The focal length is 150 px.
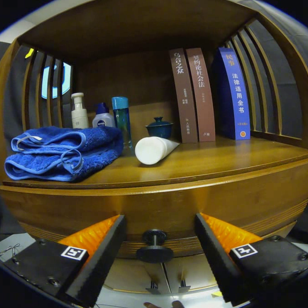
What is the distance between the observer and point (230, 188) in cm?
12.7

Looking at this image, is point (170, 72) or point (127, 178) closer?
point (127, 178)

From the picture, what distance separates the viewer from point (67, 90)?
1.318 feet

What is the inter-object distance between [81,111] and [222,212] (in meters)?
0.393

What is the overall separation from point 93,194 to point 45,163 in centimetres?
8.7

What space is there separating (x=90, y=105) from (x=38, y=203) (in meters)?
0.426

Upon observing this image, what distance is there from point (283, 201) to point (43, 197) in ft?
0.987

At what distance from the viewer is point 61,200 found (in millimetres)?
135

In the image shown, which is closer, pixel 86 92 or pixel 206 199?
pixel 206 199

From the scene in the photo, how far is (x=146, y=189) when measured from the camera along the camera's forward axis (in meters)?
0.135

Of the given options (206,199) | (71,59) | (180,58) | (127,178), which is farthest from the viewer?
(71,59)

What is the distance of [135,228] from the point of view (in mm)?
138

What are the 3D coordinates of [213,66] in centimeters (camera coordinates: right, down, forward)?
(16.5, -28.7, 33.0)

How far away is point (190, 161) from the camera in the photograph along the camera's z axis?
0.630 ft

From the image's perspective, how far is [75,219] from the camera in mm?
140

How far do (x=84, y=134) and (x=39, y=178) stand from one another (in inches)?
3.91

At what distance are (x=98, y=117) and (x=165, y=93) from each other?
0.230m

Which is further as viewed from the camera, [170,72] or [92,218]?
[170,72]

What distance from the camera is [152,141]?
0.182 meters

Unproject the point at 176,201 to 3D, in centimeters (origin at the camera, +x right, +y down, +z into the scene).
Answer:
(2.0, 5.0, 13.0)

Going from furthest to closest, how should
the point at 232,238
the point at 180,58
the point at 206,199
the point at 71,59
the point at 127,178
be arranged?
the point at 71,59
the point at 180,58
the point at 127,178
the point at 206,199
the point at 232,238

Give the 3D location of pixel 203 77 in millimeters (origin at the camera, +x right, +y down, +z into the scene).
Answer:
(111, -201, 286)

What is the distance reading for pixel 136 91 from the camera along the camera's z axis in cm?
45.0
